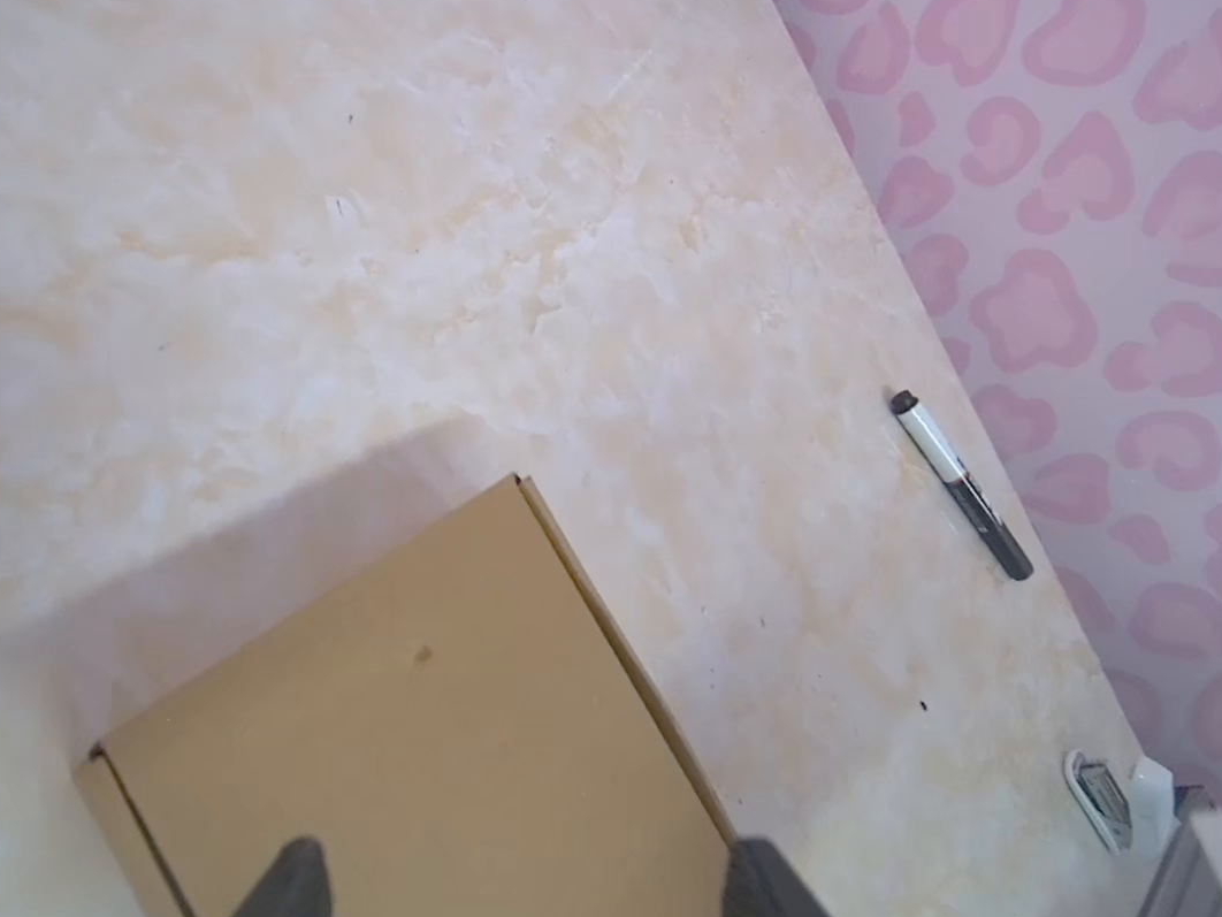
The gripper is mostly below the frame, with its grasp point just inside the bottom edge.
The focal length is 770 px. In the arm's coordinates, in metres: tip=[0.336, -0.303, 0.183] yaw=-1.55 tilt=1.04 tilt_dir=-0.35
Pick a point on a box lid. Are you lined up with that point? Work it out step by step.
Box lid: at (405, 709)
Where the gripper would land if lowered vertically: (205, 873)
Gap right in the picture ≈ 0.037 m
Gap up in the picture ≈ 0.039 m
Picture right, in the arm's axes = (cos(yaw), sin(yaw)) = (cos(-1.55), sin(-1.55)) = (0.021, -1.000)
Picture up, in the arm's axes = (-sin(yaw), cos(yaw)) = (1.000, 0.021)
Move = gap right × picture right + gap up × picture up = 0.037 × (0.021, -1.000) + 0.039 × (1.000, 0.021) = (0.040, -0.036) m
Goal = tip + move = (0.336, -0.303) + (0.040, -0.036) = (0.376, -0.339) m
Length of the move = √(0.040² + (-0.036)²) = 0.054 m
Lined up (within 0.02 m)? 0.054 ≥ 0.02, so no
